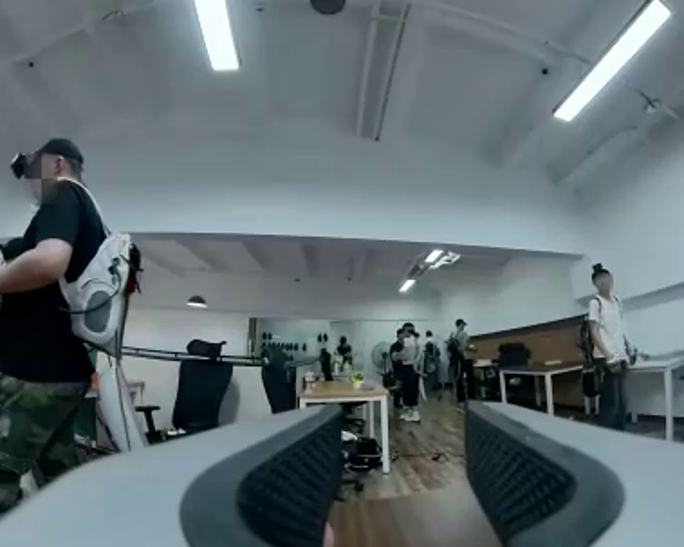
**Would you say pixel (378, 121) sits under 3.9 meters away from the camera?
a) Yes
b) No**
a

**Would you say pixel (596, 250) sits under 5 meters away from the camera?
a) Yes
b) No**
a

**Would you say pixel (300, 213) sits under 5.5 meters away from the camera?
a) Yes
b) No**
a

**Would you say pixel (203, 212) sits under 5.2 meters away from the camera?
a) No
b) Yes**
b

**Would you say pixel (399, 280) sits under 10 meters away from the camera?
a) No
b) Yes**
b

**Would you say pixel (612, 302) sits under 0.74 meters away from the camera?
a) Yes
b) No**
b

